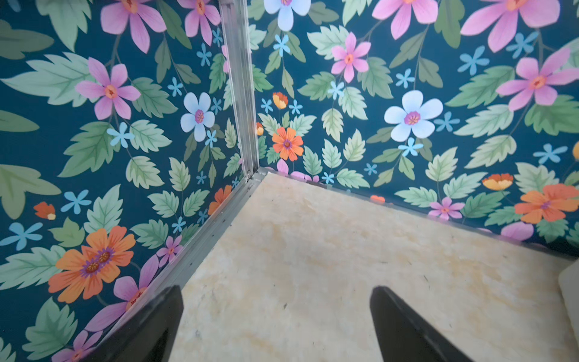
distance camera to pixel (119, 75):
10.3 inches
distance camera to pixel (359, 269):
13.9 inches
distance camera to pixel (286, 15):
14.1 inches
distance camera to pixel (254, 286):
13.1 inches
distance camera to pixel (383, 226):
16.5 inches
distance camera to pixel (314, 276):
13.5 inches
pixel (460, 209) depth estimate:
16.2 inches
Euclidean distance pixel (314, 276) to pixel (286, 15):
16.9 inches
